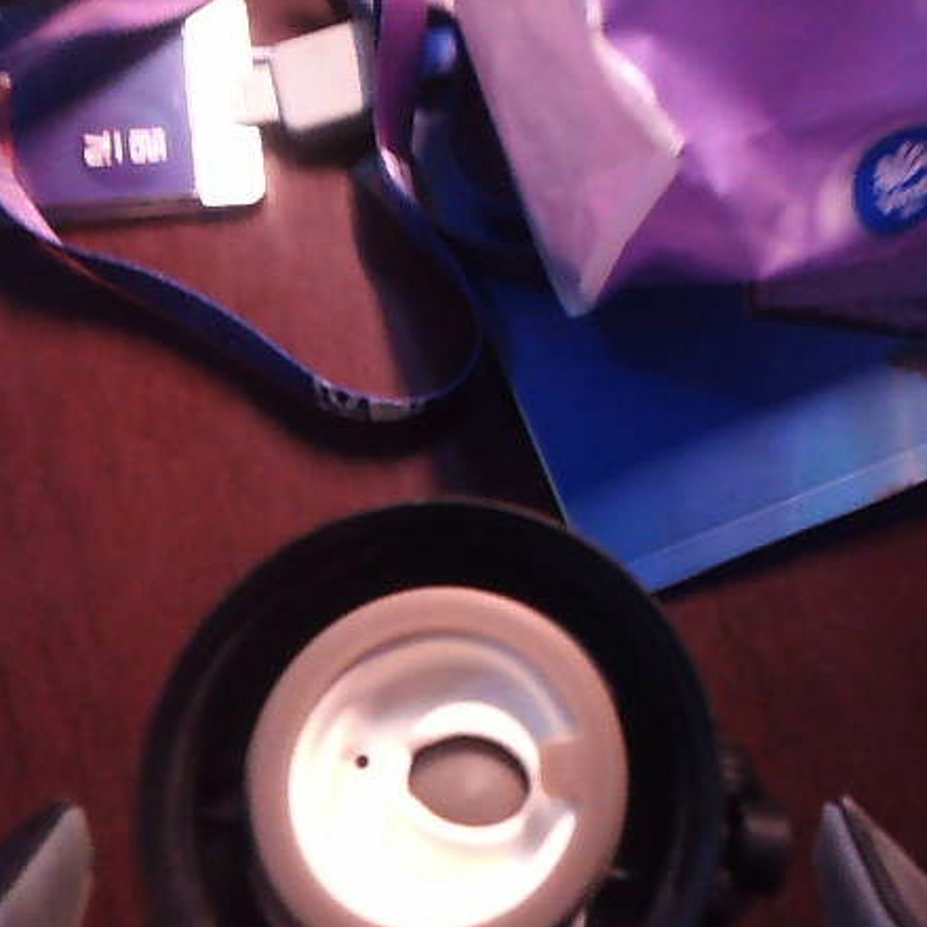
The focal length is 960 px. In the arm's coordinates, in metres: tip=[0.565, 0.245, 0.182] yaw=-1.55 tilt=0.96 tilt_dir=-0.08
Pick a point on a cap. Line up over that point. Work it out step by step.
Cap: at (439, 763)
Going straight down, the gripper lands at: (452, 816)
Gap right in the image ≈ -0.002 m
Gap up in the image ≈ 0.006 m
Image right, in the arm's axes = (cos(yaw), sin(yaw)) = (cos(-1.55), sin(-1.55)) = (0.021, -1.000)
Image up, in the arm's axes = (-sin(yaw), cos(yaw)) = (1.000, 0.021)
Move = gap right × image right + gap up × image up = -0.002 × (0.021, -1.000) + 0.006 × (1.000, 0.021) = (0.006, 0.002) m
New position = tip + move = (0.565, 0.245) + (0.006, 0.002) = (0.571, 0.247) m
Length of the move = √(0.006² + 0.002²) = 0.006 m
Lined up before moving (within 0.02 m)? 0.006 < 0.02, so yes
